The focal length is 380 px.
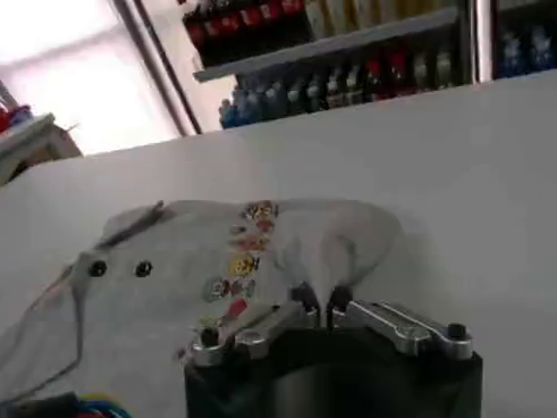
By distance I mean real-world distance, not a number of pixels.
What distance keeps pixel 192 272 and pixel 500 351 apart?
0.217 meters

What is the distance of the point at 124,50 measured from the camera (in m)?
2.173

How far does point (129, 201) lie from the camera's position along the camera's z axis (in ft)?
1.590

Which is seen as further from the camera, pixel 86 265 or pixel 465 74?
pixel 465 74

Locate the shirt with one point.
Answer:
[194,290]

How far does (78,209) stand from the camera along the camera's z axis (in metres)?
0.521

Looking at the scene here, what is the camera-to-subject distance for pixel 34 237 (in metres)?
0.493

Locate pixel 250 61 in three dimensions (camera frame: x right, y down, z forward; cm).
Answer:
(-9.1, -48.4, 125.9)

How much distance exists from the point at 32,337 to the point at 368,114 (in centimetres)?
40.4

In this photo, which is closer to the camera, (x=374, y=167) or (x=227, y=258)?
(x=227, y=258)

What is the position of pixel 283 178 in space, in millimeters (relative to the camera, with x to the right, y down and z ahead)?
(6, -32, 402)

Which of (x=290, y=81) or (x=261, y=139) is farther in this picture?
(x=290, y=81)

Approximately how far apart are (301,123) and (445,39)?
996mm

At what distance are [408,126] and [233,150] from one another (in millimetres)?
230

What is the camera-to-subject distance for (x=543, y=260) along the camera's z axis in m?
0.214

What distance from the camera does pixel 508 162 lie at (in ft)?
0.974

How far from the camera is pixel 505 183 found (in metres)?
0.278

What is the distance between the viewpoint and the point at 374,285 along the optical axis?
0.244m
